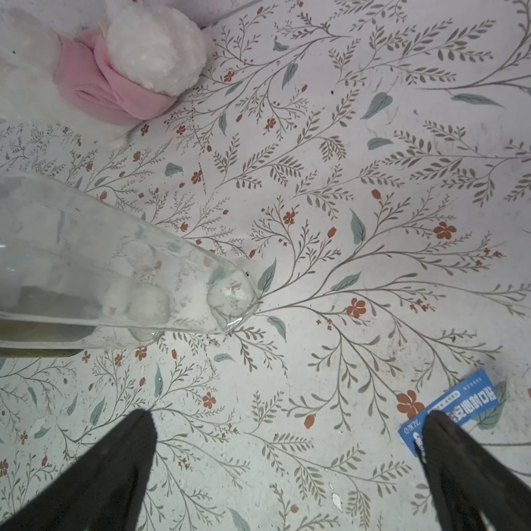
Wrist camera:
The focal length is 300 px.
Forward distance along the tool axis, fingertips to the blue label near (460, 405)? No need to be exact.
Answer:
Approximately 8 cm.
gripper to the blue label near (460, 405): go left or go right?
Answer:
Going by the photo, right.
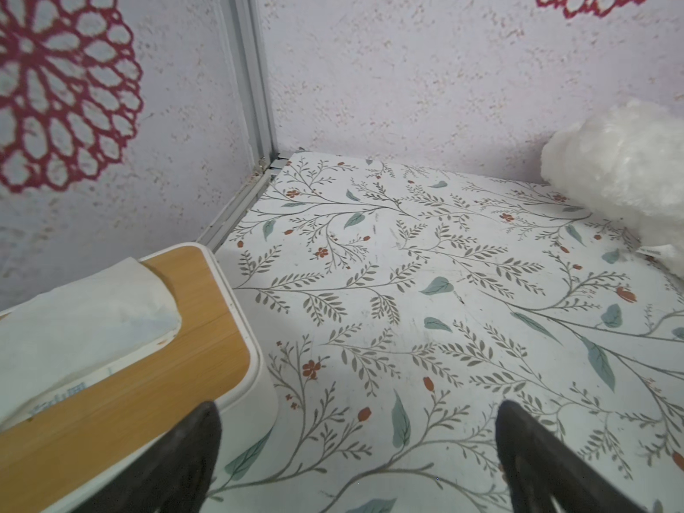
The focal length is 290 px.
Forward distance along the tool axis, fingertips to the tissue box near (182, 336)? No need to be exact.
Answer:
Approximately 6 cm.
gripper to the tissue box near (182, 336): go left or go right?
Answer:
Going by the photo, left.
